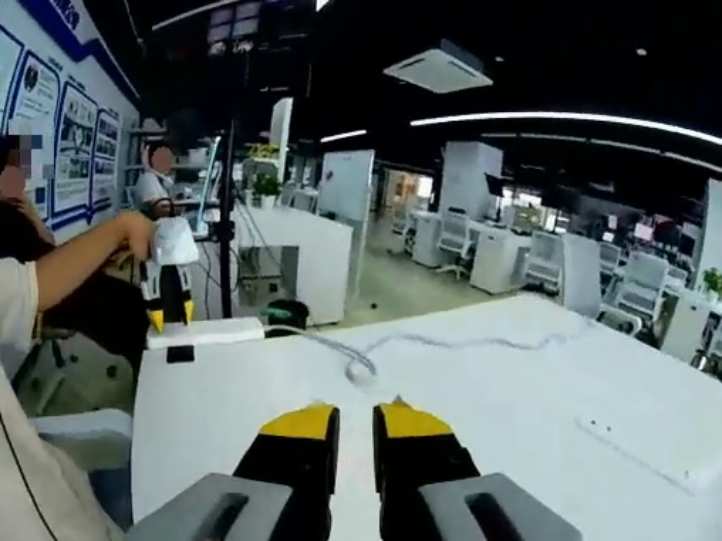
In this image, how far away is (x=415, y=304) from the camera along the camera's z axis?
286.7 centimetres

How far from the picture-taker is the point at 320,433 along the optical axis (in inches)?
3.18

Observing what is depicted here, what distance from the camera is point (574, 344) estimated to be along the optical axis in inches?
23.84

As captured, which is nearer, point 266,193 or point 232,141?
point 232,141

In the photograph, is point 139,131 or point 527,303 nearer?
point 527,303

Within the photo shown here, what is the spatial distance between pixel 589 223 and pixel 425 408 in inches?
210.61

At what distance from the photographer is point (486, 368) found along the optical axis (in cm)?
50.2

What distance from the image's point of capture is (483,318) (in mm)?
731

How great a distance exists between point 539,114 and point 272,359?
4.36m

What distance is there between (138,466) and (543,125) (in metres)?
5.61

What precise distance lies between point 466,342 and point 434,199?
4938mm

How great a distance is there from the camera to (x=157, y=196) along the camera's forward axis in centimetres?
191.0

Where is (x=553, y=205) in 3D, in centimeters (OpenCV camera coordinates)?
(262.0, -88.4, 340.1)

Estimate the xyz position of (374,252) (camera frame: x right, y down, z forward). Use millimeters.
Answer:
(217, -298, 4826)

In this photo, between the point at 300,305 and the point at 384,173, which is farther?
the point at 384,173

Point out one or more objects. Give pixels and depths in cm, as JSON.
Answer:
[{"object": "table", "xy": [499, 408], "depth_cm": 38.9}, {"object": "strip", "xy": [208, 332], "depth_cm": 47.9}]

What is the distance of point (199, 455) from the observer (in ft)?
0.81

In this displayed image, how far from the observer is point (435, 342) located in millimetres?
581
